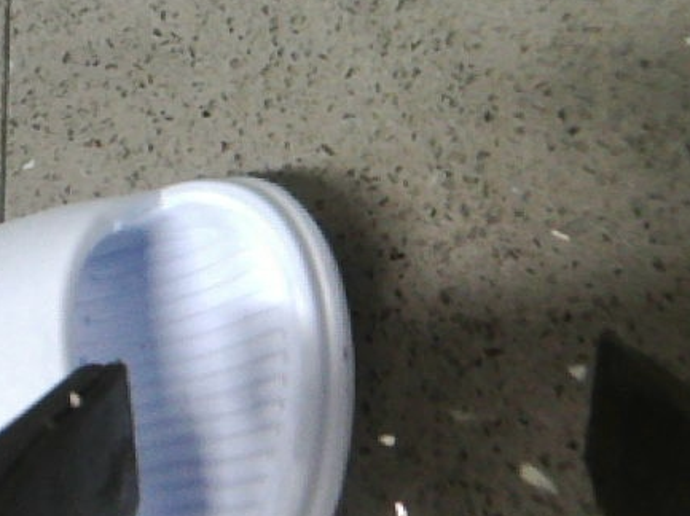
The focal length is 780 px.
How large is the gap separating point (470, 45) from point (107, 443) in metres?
0.123

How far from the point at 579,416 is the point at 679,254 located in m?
0.039

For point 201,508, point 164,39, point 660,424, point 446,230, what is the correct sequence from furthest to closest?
1. point 164,39
2. point 446,230
3. point 201,508
4. point 660,424

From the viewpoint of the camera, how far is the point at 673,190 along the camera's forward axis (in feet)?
0.547

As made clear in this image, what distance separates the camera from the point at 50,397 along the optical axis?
0.103 metres

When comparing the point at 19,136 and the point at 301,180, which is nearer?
the point at 301,180

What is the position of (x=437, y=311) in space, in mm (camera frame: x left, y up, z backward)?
(-20, -12, -174)

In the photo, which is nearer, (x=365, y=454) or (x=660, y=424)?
(x=660, y=424)

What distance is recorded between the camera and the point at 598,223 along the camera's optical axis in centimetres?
16.9

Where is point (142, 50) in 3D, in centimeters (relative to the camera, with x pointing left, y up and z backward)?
(5.4, 5.5, -20.5)

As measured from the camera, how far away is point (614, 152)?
0.561 feet

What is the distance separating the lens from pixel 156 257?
16.3 centimetres

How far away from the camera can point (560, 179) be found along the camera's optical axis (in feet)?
0.566

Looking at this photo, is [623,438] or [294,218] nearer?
[623,438]

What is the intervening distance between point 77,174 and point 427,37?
0.096m

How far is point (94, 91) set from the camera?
0.206m

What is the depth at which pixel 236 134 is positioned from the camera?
0.194 meters

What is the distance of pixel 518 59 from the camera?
0.180 m

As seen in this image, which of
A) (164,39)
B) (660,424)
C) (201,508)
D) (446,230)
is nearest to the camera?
(660,424)

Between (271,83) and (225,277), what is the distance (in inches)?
2.38

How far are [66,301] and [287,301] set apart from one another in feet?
0.139

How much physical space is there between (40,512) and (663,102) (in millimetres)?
145

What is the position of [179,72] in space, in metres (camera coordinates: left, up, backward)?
(0.043, 0.048, -0.201)
